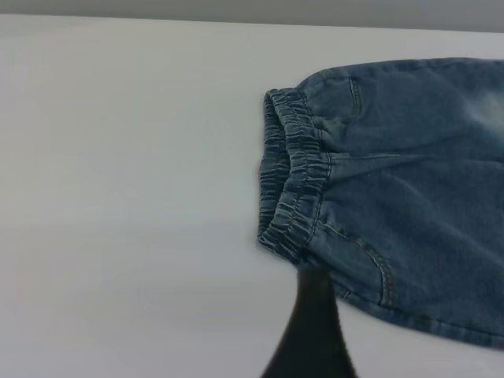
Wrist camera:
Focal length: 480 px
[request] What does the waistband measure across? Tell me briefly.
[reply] I'd estimate 73mm.
